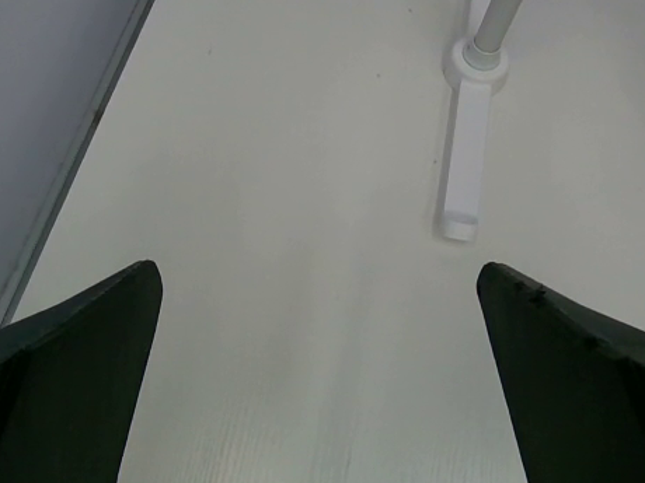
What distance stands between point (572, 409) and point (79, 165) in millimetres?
507

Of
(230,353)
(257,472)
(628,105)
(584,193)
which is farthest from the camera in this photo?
(628,105)

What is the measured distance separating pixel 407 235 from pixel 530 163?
0.14 meters

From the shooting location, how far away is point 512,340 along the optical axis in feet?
0.43

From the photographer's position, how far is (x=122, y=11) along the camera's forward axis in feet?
1.88

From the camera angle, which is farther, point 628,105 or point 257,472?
point 628,105

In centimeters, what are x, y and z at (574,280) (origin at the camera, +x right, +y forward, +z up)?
(20.8, 44.9, -3.2)

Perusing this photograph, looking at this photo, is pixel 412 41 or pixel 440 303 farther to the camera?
pixel 412 41

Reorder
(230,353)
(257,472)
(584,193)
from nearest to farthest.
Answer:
1. (257,472)
2. (230,353)
3. (584,193)

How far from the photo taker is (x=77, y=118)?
53.7cm

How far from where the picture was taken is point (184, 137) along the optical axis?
0.50 meters

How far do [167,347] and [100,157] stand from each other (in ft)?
0.62

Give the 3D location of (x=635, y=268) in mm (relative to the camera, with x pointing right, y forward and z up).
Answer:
(263, 453, -22)

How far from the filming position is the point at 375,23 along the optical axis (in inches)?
21.56

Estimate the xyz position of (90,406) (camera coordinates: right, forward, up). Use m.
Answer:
(-0.046, 0.110, -0.032)

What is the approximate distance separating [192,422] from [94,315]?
0.33 meters

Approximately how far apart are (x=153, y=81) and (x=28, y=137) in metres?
0.12

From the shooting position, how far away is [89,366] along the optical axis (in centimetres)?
10.8

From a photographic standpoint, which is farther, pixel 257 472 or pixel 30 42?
pixel 30 42

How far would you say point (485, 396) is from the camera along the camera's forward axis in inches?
16.47

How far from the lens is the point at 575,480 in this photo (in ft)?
0.33

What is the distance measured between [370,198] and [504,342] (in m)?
0.35

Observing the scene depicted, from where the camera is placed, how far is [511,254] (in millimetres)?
458
